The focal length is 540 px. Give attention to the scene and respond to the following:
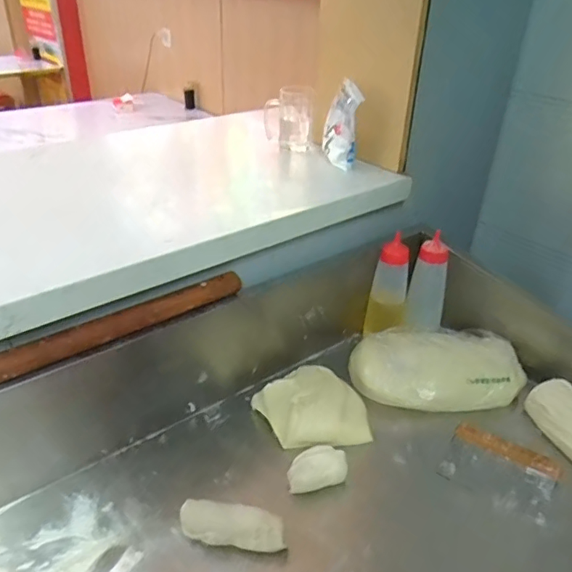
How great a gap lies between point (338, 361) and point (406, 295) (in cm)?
18.0

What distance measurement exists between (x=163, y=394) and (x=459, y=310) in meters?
0.554

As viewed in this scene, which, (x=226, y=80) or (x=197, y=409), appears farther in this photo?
(x=226, y=80)

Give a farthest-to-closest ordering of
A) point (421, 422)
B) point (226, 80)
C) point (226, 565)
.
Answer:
1. point (226, 80)
2. point (421, 422)
3. point (226, 565)

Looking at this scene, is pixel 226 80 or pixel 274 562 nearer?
pixel 274 562

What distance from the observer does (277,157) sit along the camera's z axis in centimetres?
114.4

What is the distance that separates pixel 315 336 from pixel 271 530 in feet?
1.307

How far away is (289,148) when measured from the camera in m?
1.111

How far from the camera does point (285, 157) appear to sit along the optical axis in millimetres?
1134

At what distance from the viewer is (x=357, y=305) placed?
100.1 centimetres

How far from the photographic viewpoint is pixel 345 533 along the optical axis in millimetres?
678

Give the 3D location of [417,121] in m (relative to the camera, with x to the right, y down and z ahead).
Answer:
(0.270, -0.339, 1.106)

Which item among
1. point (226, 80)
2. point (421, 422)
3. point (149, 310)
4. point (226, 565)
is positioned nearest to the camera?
point (226, 565)

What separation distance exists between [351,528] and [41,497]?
0.415m

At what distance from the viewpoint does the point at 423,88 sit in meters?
1.015

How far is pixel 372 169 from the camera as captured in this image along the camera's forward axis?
41.52 inches

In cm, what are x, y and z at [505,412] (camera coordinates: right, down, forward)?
(35.7, 20.6, 87.2)

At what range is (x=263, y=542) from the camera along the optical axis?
64.1cm

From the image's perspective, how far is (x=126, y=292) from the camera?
2.279 ft

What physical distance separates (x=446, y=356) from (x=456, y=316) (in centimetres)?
14.7

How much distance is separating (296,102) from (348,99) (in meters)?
0.138

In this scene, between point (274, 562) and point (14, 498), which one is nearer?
point (274, 562)

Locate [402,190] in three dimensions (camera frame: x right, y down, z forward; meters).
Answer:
(0.232, -0.190, 1.066)
